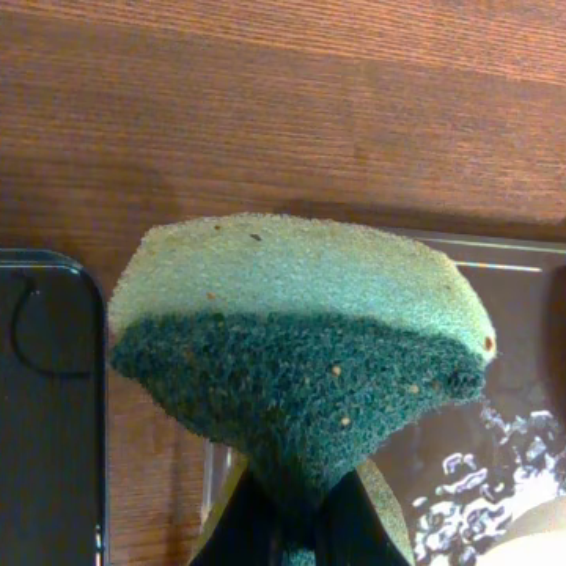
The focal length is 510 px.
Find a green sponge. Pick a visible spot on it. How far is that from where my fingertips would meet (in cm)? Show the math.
Where the fingertips would meet: at (299, 464), depth ≈ 9.5 cm
Green sponge: at (304, 315), depth ≈ 7.0 cm
Ahead = object depth - fingertip depth = 7.0 - 9.5 = -2.5 cm
Right of the fingertips ≈ 0.1 cm
Down from the fingertips ≈ -2.9 cm
Distance = √(ahead² + right² + down²) = √((-2.5)² + 0.1² + (-2.9)²) = 3.8 cm
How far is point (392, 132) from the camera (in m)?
0.276
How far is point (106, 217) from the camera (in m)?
0.243
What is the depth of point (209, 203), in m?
0.254
